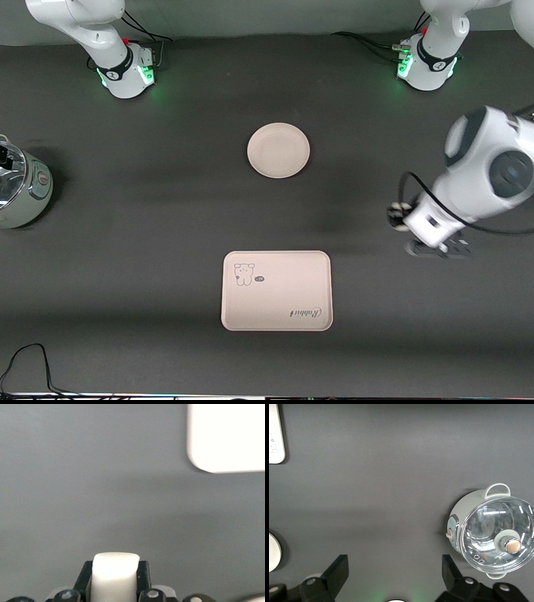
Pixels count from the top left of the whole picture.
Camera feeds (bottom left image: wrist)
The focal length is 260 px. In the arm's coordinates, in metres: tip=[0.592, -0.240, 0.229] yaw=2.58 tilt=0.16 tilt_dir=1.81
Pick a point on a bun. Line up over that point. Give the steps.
Bun: at (116, 582)
Going straight down, the gripper lands at: (116, 586)
Error right in the picture ~ -0.001 m
Error up in the picture ~ 0.021 m
Picture right, in the arm's axes = (cos(yaw), sin(yaw)) = (cos(2.58), sin(2.58)) = (-0.846, 0.533)
Picture up, in the arm's axes = (-sin(yaw), cos(yaw)) = (-0.533, -0.846)
Move = error right * picture right + error up * picture up = -0.001 * (-0.846, 0.533) + 0.021 * (-0.533, -0.846) = (-0.010, -0.018) m
Goal = tip + move = (0.592, -0.240) + (-0.010, -0.018) = (0.582, -0.258) m
Length of the move = sqrt((-0.010)**2 + (-0.018)**2) = 0.021 m
Already lined up (within 0.02 m)? 0.021 >= 0.02, so no
